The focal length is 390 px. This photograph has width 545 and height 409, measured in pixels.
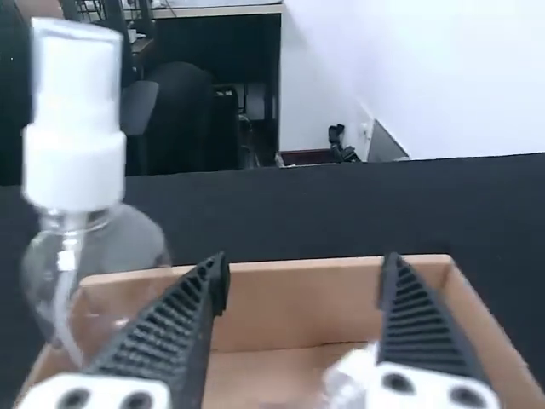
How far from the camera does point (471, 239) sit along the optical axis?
0.768ft

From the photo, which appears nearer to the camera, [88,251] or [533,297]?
[88,251]

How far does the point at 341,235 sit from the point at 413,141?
0.816 metres

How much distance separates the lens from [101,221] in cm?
10.8

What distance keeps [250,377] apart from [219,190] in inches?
5.50

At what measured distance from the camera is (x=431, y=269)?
16.0 cm

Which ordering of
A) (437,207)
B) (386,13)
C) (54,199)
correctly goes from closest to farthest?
(54,199) < (437,207) < (386,13)

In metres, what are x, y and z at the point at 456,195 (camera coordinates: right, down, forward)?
(0.129, -0.004, 0.268)

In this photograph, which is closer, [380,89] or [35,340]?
[35,340]

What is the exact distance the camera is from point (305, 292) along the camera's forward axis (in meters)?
0.171

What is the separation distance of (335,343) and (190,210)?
13.1 centimetres

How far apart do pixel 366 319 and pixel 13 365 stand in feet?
0.547

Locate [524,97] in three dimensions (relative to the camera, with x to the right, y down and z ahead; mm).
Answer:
(400, -161, 605)

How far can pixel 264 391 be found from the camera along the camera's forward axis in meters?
0.169

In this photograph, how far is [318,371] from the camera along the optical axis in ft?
0.574

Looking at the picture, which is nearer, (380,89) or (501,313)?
(501,313)

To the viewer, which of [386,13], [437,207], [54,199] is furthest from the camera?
[386,13]

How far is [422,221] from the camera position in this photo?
249mm

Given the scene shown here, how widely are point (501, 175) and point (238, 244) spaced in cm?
19.9

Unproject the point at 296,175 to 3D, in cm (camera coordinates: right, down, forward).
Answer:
(2.2, -1.9, 29.2)

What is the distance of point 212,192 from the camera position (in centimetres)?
27.8

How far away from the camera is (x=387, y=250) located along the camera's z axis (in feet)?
0.758

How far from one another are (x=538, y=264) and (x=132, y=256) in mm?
218
